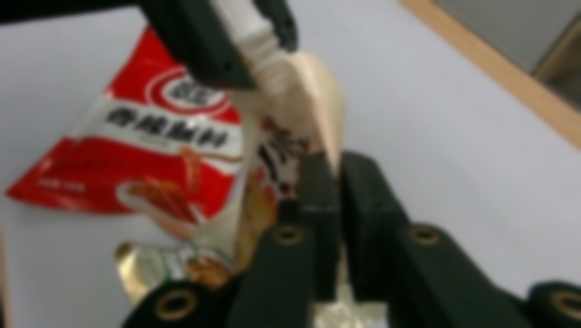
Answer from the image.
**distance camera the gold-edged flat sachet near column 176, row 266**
21.8 centimeters

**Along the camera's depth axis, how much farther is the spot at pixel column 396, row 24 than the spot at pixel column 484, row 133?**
10.5 centimeters

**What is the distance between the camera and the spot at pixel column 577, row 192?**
31.3 centimeters

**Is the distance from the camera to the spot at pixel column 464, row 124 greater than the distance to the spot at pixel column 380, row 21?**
no

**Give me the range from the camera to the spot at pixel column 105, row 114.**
32.1 centimeters

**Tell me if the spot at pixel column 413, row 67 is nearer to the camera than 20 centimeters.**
no

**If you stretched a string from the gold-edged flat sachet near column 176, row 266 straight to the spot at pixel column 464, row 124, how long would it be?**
30.7 centimeters

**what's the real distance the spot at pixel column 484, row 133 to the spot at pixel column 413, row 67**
11.5 centimeters

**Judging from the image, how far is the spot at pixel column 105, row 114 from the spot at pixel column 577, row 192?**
44.6 centimeters

